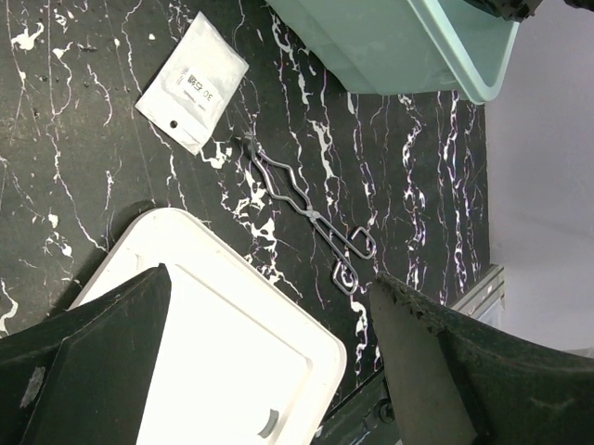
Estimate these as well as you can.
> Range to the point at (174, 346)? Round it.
31 cm
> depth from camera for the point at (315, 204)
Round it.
42 cm
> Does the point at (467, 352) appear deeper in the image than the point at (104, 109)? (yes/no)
no
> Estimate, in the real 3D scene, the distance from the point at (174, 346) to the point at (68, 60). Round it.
22 cm
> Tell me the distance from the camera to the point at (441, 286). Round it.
63 cm
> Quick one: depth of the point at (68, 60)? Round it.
25 cm
